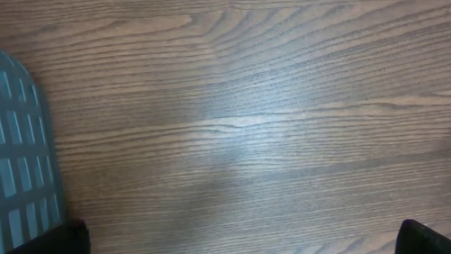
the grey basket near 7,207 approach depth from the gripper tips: 8.3 centimetres
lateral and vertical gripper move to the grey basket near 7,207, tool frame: 15.5 centimetres to the left, then 6.0 centimetres down
